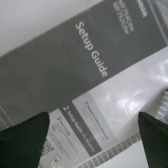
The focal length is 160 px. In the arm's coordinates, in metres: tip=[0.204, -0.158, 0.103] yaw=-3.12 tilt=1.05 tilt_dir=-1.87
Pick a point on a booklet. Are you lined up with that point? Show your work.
Booklet: at (74, 72)
Going straight down, the gripper lands at: (73, 114)
Gap right in the image ≈ -0.003 m
Gap up in the image ≈ 0.051 m
Image right, in the arm's axes = (cos(yaw), sin(yaw)) = (cos(-3.12), sin(-3.12)) = (-1.000, -0.022)
Image up, in the arm's axes = (-sin(yaw), cos(yaw)) = (0.022, -1.000)
Move = gap right × image right + gap up × image up = -0.003 × (-1.000, -0.022) + 0.051 × (0.022, -1.000) = (0.004, -0.051) m
Goal = tip + move = (0.204, -0.158) + (0.004, -0.051) = (0.208, -0.209) m
Length of the move = √(0.004² + (-0.051)²) = 0.051 m
Lined up (within 0.02 m)? 0.051 ≥ 0.02, so no
